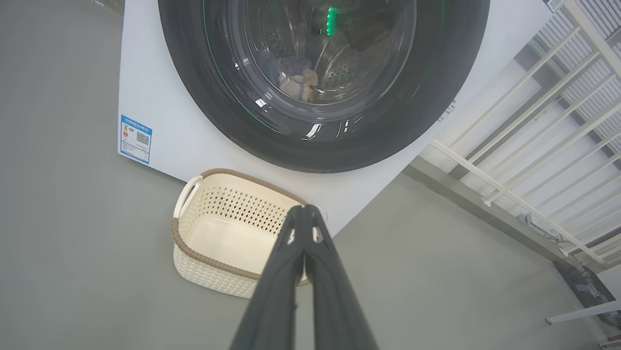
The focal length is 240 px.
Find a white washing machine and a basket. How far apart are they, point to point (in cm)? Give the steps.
White washing machine: at (292, 112), depth ~ 45.6 cm
Basket: at (229, 215), depth ~ 57.8 cm
Difference in the image plane ~ 27.4 cm
Depth difference = 57.8 - 45.6 = 12.2 cm
Distance = sqrt(difference in the image plane**2 + depth difference**2) = sqrt(27.4**2 + 12.2**2) = 30.0 cm
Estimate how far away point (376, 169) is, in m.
0.51
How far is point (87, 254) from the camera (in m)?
0.39
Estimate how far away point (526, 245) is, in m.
1.65
